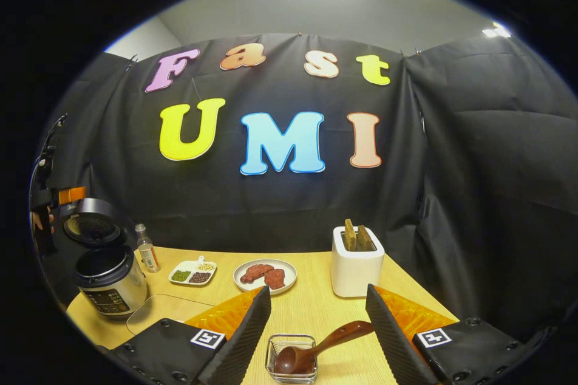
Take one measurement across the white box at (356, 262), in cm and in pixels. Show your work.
Physical size ≈ 12.9 cm
Edge pixels: (331, 261), (382, 264)
Size in pixels = √((382 − 331)² + (264 − 261)²) = 51 px
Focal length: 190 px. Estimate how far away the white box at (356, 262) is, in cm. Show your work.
Depth = focal length × physical size / size in pixels = 190 × 12.9 / 51 = 48.1 cm
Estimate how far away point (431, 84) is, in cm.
74.4
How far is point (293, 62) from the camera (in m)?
0.746
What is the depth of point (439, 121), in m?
0.790
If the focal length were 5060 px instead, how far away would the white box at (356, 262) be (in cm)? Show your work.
Depth = focal length × physical size / size in pixels = 5060 × 12.9 / 51 = 1279.9 cm
